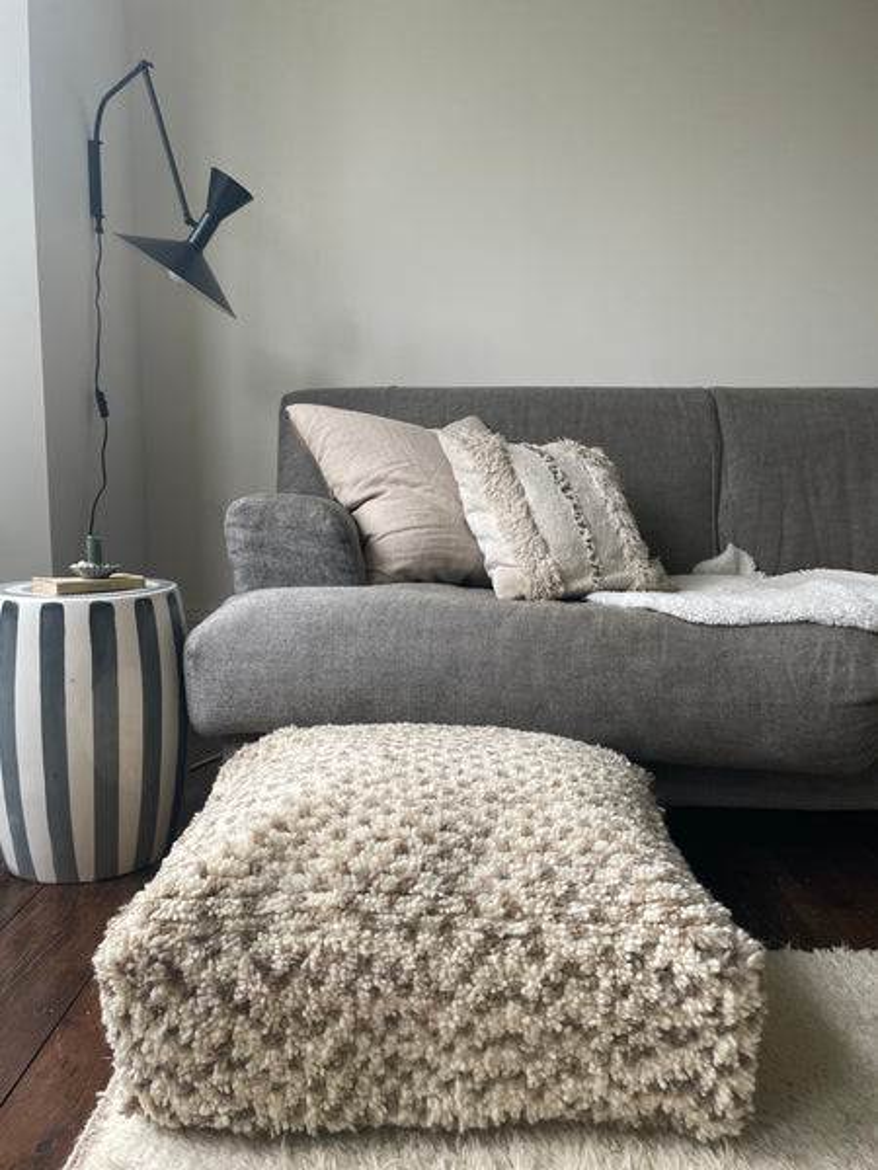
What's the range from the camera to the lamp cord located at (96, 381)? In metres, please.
About 2.54 m
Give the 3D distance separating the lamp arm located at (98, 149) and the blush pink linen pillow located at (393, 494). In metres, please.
About 1.02 m
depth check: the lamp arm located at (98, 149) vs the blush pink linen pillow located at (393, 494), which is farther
The lamp arm
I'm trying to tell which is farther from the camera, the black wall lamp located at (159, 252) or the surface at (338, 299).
The surface at (338, 299)
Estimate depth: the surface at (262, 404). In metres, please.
About 2.84 m
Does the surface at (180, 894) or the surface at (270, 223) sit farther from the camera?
The surface at (270, 223)
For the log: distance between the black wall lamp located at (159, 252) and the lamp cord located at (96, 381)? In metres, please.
About 0.35 m
